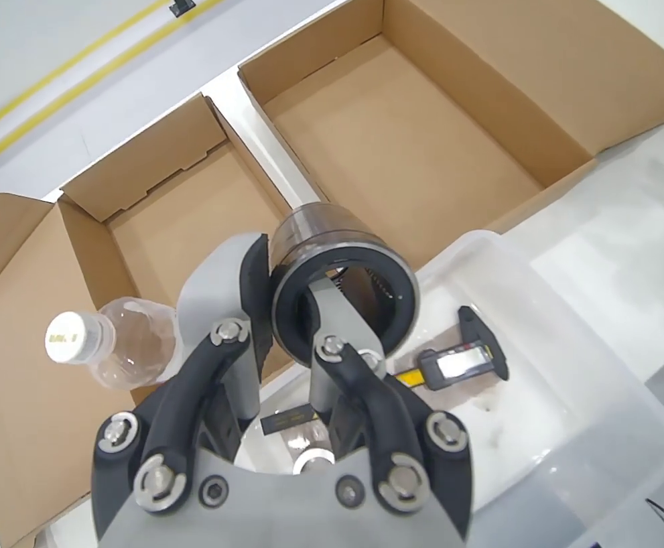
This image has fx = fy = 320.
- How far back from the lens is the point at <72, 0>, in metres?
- ~1.371m
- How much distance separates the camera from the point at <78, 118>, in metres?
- ~1.541m
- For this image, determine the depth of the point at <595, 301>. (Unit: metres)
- ~0.327m
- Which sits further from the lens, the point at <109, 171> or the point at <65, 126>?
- the point at <65, 126>
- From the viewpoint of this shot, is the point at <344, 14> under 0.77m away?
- yes
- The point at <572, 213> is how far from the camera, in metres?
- ~0.351m
